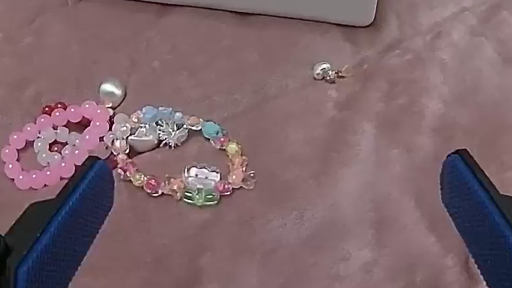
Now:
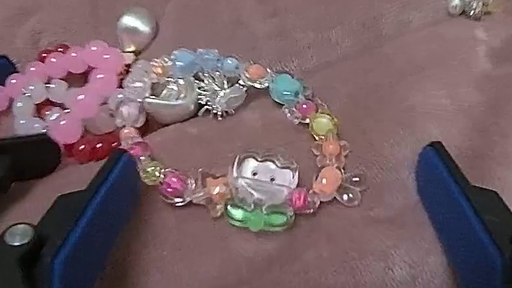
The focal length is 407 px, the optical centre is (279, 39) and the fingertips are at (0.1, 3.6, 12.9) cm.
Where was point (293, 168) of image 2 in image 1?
[217, 171]
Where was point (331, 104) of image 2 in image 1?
[237, 137]
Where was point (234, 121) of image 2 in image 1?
[182, 149]
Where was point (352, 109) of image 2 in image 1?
[249, 139]
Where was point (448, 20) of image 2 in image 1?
[313, 84]
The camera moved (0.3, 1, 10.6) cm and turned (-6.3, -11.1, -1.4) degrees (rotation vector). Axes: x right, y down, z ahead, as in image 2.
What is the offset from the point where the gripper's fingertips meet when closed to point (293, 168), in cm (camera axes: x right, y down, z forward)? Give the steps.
Same point in image 1: (217, 171)
Lens distortion: too large to triangulate
Depth by eye ≈ 11.8 cm
Right of the camera ≈ 0.4 cm
Down from the camera ≈ 3.9 cm
Offset = (right, down, depth) - fingertips = (0.4, 3.9, 11.8) - (0.1, 3.6, 12.9) = (0.3, 0.3, -1.1) cm
Would closing now pinch that exact spot? yes
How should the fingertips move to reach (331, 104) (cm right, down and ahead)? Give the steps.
Same point in image 1: (237, 137)
Lens distortion: small
With the camera's turn undone = (237, 137) rotated by (6.3, 11.1, 1.4) degrees = (314, 90)
Disparity in x = 314 - 331 = -17 px
Pixels from centre = 314 - 279 = 35 px
Depth = (focal length * move right - pixels from centre * move ahead) / disparity = (407 * 0.3 - 35 * 10.6) / (-17) = (122.1 - 371) / (-17) = -248.9 / (-17) = 14.6 cm
Right of the camera = (x - centre x) * depth / focal length = (331 - 279) * 14.6 / 407 = 1.9 cm
Down from the camera = (y - centre y) * depth / focal length = (104 - 39) * 14.6 / 407 = 2.3 cm
Offset = (right, down, depth) - fingertips = (1.9, 2.3, 14.6) - (0.1, 3.6, 12.9) = (1.8, -1.3, 1.7) cm
Would closing now pinch that exact spot? no
